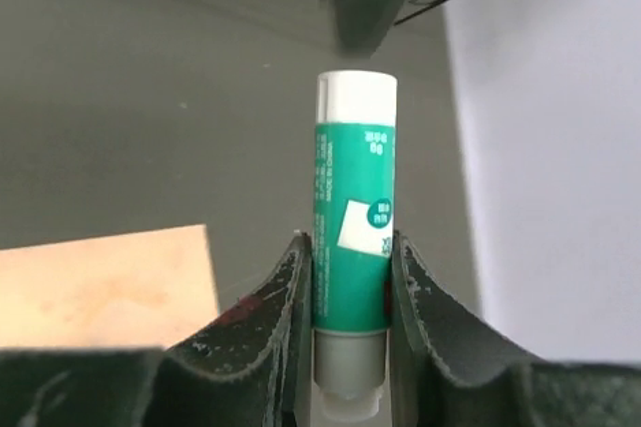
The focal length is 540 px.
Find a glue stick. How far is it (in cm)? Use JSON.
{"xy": [357, 102], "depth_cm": 12.0}
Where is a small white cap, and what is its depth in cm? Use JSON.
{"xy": [350, 359], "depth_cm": 12.2}
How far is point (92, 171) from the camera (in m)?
0.40
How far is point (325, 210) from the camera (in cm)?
12.2
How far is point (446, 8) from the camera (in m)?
0.81
